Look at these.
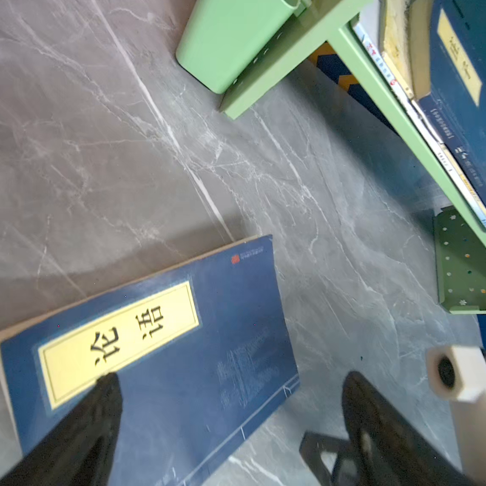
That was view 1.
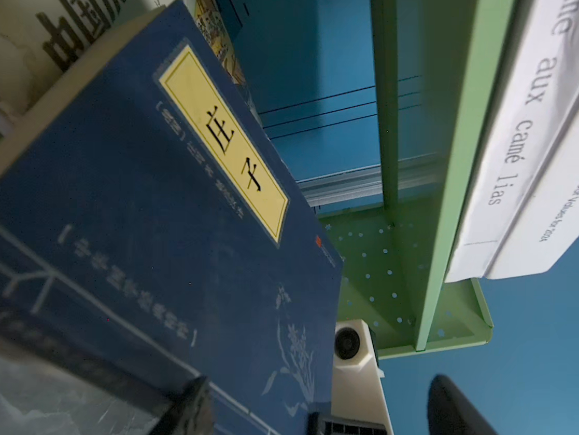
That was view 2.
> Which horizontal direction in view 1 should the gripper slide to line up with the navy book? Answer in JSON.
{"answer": "right"}
